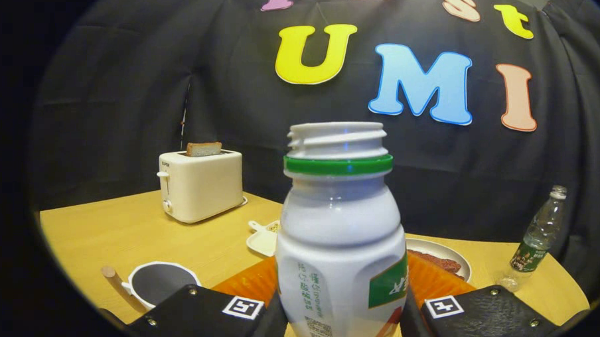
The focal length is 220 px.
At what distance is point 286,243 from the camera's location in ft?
0.259

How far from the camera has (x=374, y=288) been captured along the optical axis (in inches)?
2.56

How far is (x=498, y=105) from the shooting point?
43.6 cm

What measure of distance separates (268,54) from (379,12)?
473 millimetres

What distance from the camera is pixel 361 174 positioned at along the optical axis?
68 mm

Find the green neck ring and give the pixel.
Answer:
[339,166]

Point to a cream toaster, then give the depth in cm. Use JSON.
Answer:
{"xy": [202, 184], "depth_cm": 47.9}

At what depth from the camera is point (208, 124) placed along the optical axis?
91.0 cm

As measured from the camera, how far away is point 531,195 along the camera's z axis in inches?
15.84

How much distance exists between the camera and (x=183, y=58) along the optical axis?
0.841 meters

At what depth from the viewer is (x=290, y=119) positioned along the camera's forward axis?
0.736 metres

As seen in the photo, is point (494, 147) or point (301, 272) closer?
point (301, 272)

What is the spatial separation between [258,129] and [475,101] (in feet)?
2.482

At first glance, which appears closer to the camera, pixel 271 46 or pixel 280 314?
pixel 280 314

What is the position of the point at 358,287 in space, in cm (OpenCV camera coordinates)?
(1.8, 4.9, 6.4)

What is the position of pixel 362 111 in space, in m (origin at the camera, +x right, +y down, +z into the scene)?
(0.188, -0.202, 0.628)

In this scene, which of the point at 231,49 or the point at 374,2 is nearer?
the point at 374,2

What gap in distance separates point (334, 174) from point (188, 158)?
473 mm

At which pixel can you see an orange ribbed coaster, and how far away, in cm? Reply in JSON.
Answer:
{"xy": [431, 280], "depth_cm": 8.1}

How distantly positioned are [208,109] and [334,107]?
0.598 m
